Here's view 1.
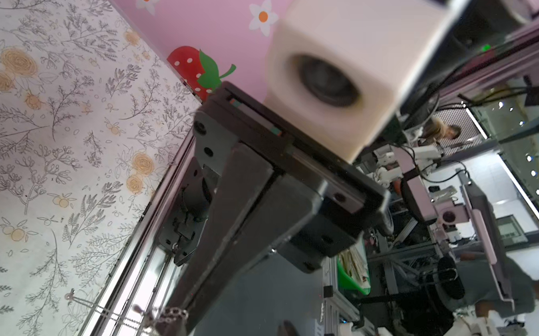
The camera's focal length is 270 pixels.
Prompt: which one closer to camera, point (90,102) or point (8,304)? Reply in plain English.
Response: Point (8,304) is in front.

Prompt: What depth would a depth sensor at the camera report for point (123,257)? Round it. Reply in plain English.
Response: Approximately 0.34 m.

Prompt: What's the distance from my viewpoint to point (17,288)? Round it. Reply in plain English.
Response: It's 0.24 m away.

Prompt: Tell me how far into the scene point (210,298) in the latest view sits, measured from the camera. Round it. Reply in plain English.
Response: 0.11 m.

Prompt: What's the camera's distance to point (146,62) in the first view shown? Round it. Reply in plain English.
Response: Maybe 0.52 m.

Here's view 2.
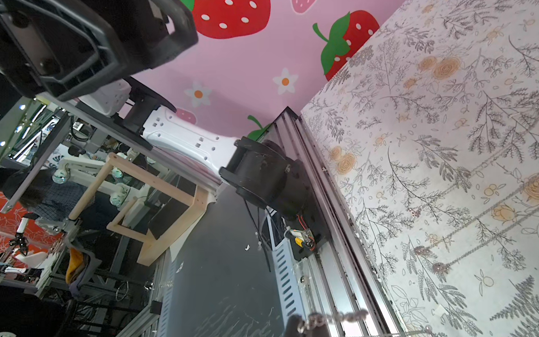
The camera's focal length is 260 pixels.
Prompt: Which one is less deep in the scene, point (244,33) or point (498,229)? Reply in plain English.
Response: Point (498,229), I think.

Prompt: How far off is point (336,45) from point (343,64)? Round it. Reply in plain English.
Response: Roughly 0.05 m.

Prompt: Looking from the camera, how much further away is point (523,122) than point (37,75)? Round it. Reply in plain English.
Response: 0.10 m.

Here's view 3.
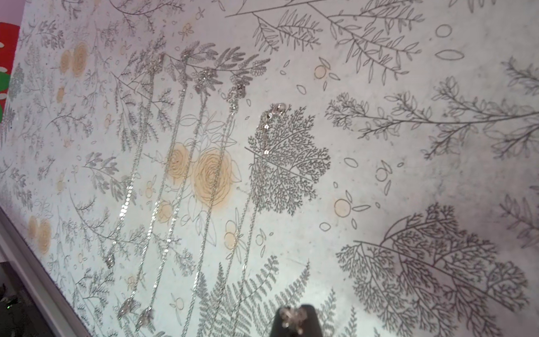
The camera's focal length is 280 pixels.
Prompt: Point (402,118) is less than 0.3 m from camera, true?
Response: yes

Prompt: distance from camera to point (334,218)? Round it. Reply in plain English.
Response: It's about 0.15 m away.

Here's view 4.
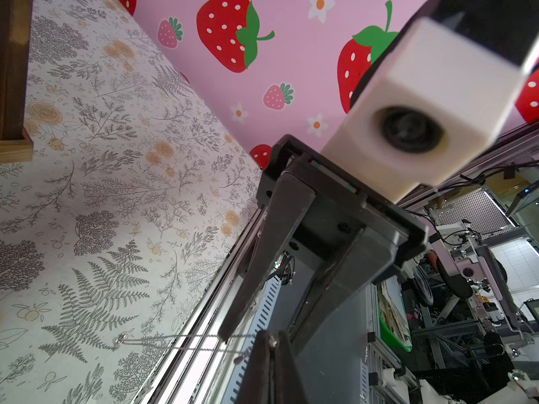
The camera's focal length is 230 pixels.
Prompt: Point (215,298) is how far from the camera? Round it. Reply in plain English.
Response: I'd say 0.42 m.

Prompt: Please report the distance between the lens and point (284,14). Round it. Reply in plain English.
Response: Close to 0.58 m.

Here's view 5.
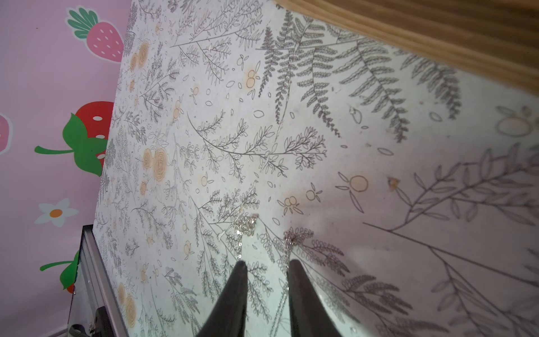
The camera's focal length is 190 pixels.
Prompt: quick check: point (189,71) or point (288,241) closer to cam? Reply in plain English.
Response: Point (288,241), by the look of it.

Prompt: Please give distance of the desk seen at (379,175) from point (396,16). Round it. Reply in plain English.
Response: ~0.07 m

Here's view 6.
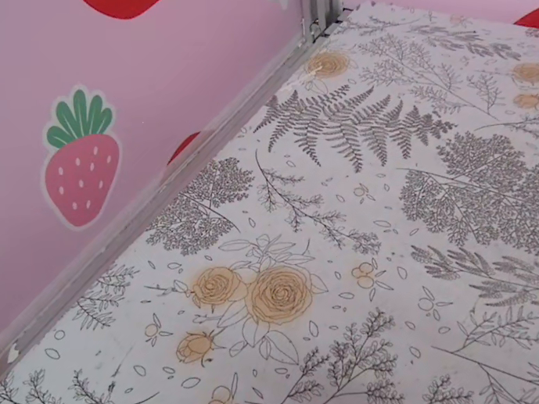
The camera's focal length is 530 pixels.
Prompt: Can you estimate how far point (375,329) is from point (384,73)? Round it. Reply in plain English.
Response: That's roughly 0.24 m.

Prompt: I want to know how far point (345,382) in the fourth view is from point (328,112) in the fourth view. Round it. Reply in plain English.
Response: Estimated: 0.66 m.

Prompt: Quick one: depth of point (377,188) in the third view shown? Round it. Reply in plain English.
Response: It's about 0.13 m away.

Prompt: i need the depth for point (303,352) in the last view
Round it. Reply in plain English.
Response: It's about 0.29 m away.

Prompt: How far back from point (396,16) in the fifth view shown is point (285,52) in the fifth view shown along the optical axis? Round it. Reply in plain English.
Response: Depth difference is 0.04 m.

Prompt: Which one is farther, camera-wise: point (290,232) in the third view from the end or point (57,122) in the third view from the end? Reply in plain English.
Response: Point (57,122) in the third view from the end is the more distant one.

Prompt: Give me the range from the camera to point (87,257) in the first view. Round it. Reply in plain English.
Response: Roughly 0.31 m from the viewpoint.

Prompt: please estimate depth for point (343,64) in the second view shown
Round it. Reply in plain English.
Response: About 0.67 m from the camera.

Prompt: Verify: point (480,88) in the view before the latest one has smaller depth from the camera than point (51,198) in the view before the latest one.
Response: yes

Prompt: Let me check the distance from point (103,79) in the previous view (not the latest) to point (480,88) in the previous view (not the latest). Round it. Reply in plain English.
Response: Around 0.56 m.

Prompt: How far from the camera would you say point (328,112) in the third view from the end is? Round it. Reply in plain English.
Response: I'd say 0.66 m.

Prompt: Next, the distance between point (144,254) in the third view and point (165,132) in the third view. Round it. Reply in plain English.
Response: About 0.10 m, straight-line.

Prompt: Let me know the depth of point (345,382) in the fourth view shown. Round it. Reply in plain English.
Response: It's about 0.52 m away.

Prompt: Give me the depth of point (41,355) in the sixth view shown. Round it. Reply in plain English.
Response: Estimated at 0.32 m.

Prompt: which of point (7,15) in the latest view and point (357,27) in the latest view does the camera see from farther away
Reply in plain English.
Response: Looks like point (357,27) in the latest view.

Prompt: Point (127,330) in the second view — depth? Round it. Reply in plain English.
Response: I'd estimate 0.72 m.

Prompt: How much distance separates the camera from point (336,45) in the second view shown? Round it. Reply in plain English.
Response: About 0.64 m.

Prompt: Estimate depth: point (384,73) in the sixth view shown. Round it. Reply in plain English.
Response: Close to 0.45 m.

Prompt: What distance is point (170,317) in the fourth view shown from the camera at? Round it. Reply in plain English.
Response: I'd estimate 0.35 m.

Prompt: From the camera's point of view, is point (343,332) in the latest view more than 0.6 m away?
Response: no

